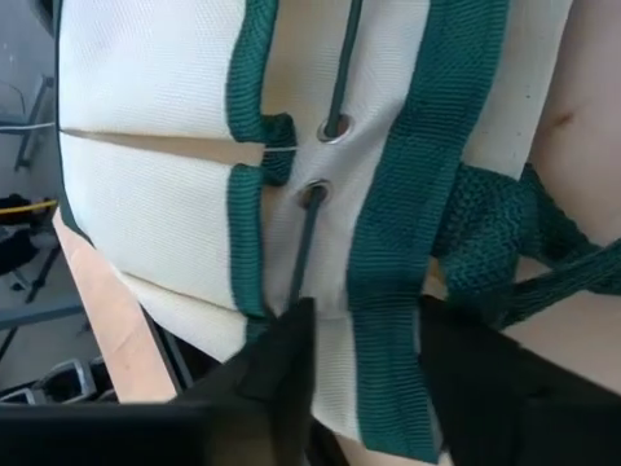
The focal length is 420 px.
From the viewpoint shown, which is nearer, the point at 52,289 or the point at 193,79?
the point at 193,79

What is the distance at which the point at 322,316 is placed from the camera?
114 mm

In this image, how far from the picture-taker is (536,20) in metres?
0.11

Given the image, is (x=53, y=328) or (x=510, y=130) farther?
(x=53, y=328)

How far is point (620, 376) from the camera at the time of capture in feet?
0.39

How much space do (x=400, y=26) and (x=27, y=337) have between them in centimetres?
317.2

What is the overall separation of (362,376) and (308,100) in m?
0.07

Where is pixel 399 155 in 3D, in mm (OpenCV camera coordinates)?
(22, -19, 104)

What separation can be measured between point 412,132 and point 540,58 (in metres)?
0.04

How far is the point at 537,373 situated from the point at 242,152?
7.9cm

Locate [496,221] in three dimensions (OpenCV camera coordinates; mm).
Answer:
(43, -3, 97)

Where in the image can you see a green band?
(387, 376)

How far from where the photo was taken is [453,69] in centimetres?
9.8

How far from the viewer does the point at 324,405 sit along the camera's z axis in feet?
0.39

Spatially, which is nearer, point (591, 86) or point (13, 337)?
point (591, 86)

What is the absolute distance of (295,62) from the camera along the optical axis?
10.4 cm

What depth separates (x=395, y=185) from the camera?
104mm

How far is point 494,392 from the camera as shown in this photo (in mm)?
64
